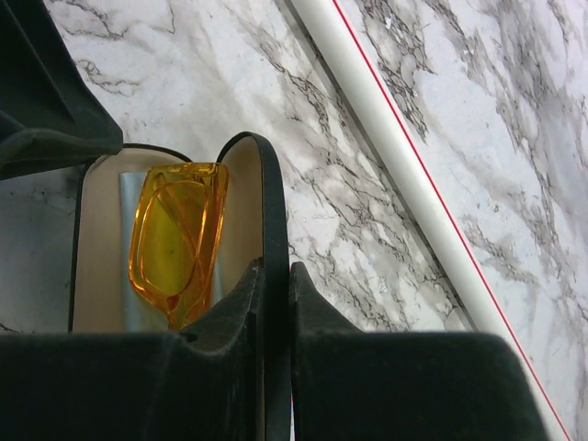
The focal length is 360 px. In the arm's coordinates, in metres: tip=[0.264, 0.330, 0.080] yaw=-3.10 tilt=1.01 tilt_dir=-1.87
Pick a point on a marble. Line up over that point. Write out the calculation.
Marble: pixel (484, 75)
Going straight down, the gripper lands at: (234, 263)
Gap right in the image: about 0.227 m
Gap up in the image: about 0.157 m
Image right, in the arm's axes = (cos(yaw), sin(yaw)) = (cos(-3.10), sin(-3.10)) = (-0.999, -0.042)
Image up, in the arm's axes = (-sin(yaw), cos(yaw)) = (0.042, -0.999)
Move = gap right * image right + gap up * image up = 0.227 * (-0.999, -0.042) + 0.157 * (0.042, -0.999) = (-0.220, -0.166) m
Target = tip + move = (0.264, 0.330) + (-0.220, -0.166) = (0.044, 0.164) m
Length of the move = sqrt((-0.220)^2 + (-0.166)^2) = 0.276 m
Lined up to begin with (within 0.02 m)? 0.276 >= 0.02, so no
